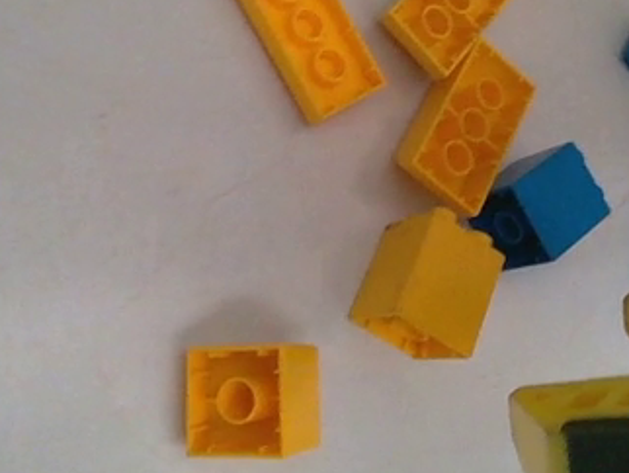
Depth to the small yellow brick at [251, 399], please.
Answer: 22.9 cm.
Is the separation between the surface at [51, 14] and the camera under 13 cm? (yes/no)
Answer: No.
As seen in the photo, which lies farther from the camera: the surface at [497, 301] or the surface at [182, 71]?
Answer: The surface at [497, 301].
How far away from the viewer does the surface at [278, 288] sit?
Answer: 25.7 cm.
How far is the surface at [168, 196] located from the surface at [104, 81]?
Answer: 4.2 cm.
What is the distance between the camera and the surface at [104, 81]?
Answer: 24.1 cm.
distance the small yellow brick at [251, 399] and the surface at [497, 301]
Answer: 11.5 cm.
